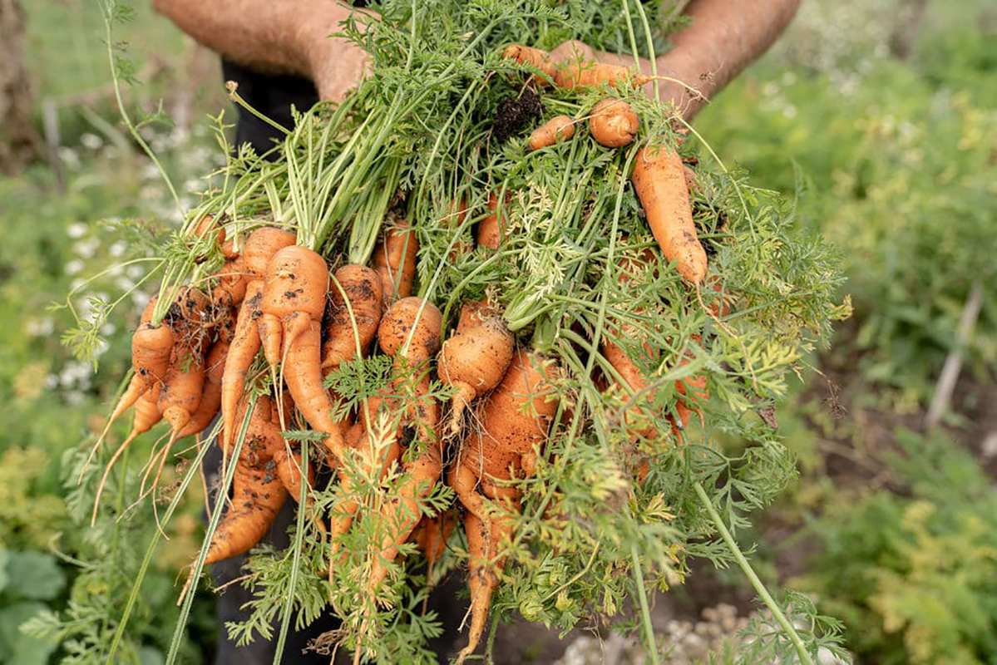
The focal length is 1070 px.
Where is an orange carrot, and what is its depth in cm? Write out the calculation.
Position in the image: (247, 322)
Edges: (224, 451), (269, 226)
Apparent size = √((269 - 224)² + (451 - 226)²) = 229 px
Physical size ≈ 14.2 cm
Depth = focal length × physical size / apparent size = 1070 × 14.2 / 229 = 66.3 cm
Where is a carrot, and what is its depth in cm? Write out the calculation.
Position in the image: (426, 416)
Edges: (374, 588), (420, 299)
Apparent size = √((420 - 374)² + (588 - 299)²) = 293 px
Physical size ≈ 17.7 cm
Depth = focal length × physical size / apparent size = 1070 × 17.7 / 293 = 64.6 cm
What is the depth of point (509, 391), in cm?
65.7
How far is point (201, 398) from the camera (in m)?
0.697
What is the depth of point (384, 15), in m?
0.657
